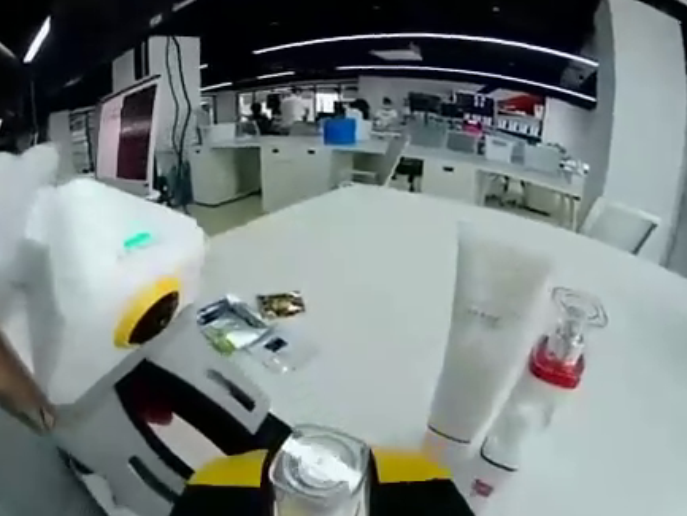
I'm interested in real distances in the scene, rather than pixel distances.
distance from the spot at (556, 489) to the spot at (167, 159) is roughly 4.2 m
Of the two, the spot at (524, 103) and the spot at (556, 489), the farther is the spot at (524, 103).
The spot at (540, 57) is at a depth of 3.7 m.
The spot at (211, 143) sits 3.4 m from the camera.
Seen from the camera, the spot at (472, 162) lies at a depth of 2.4 m.
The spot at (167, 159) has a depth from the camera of 3.5 m.
